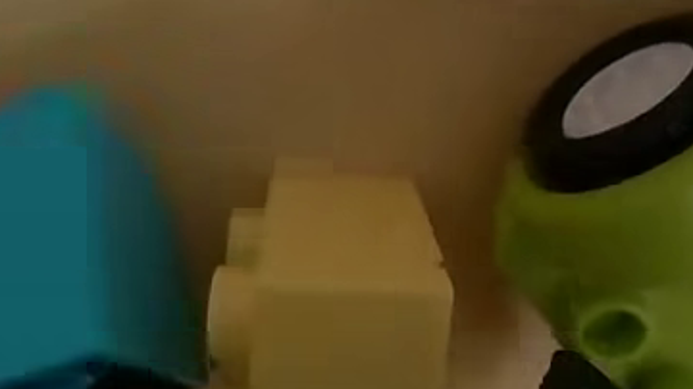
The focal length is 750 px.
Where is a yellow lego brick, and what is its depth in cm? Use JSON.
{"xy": [330, 326], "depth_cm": 7.2}
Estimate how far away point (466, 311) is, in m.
0.11
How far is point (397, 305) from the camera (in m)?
0.07
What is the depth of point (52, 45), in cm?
9.8
